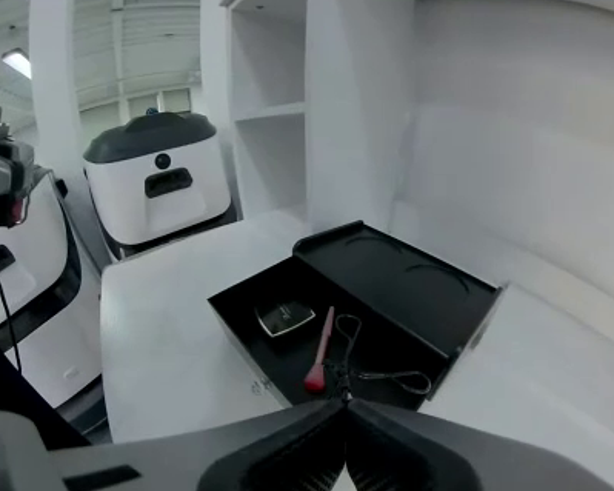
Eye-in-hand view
[request] Tell me how far it is between the spot at pixel 282,314 and the spot at pixel 550,385. Measure in m. Reply in plain English.
[reply] That's roughly 0.351 m.
[request] What is the distance between the camera and the spot at pixel 533,136 (m)? Reply in plain English.
[reply] Roughly 0.249 m.
[request] Taking the spot at pixel 245,410 as the reference, how far behind it is the spot at pixel 377,139 in depth (m)? Reply in plain English.
[reply] Just about 0.202 m.
